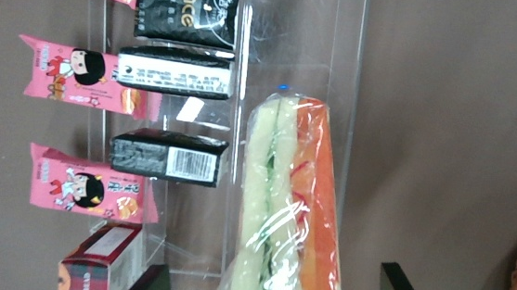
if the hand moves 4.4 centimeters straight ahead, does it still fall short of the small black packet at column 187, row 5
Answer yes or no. yes
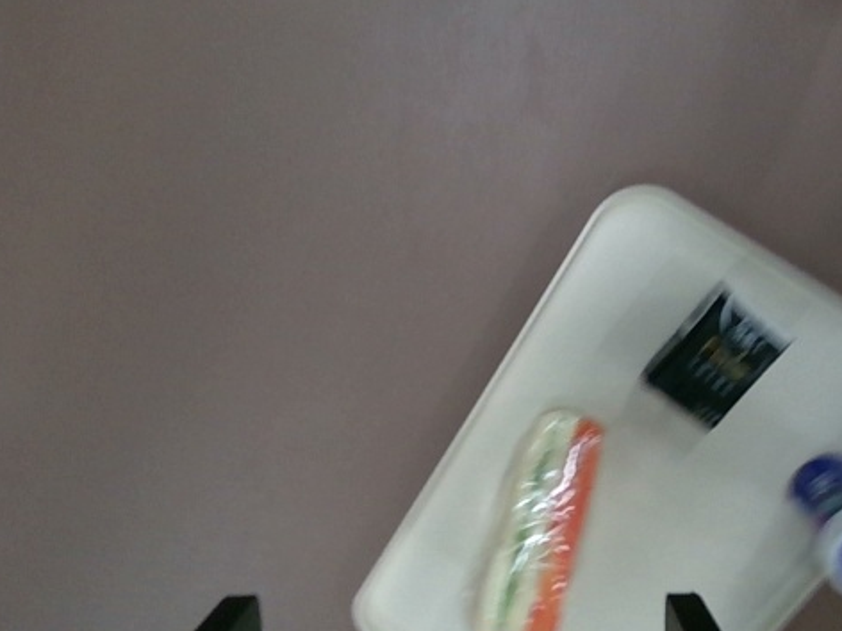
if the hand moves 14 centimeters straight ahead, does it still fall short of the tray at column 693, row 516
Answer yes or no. yes
